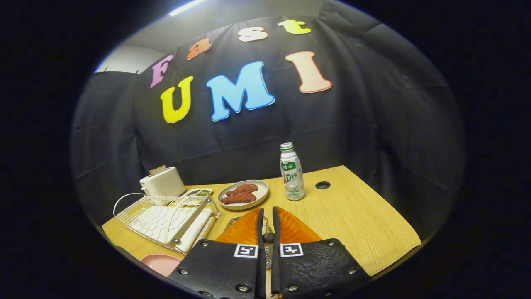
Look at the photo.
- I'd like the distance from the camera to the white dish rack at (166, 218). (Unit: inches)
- I'd say 13.2 inches.
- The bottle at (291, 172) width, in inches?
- About 2.3 inches across.
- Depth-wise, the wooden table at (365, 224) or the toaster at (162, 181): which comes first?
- The wooden table is closer.
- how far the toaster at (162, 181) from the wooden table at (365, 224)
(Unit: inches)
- It comes to 29.7 inches.
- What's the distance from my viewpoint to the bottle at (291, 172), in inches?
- Around 14.4 inches.
